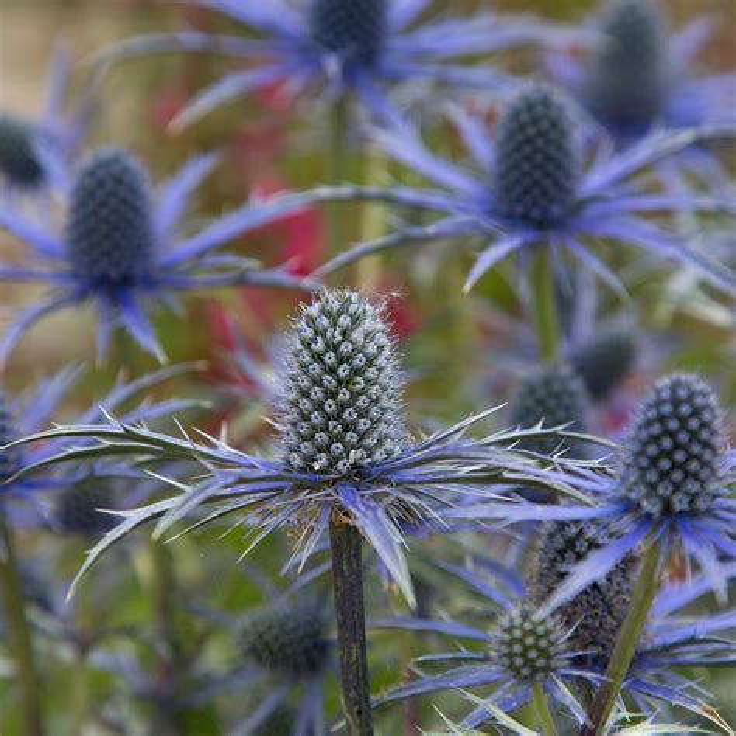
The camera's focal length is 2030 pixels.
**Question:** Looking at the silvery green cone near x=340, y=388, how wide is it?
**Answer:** 2 cm.

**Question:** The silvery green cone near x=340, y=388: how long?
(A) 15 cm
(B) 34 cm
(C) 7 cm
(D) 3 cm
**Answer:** (D) 3 cm

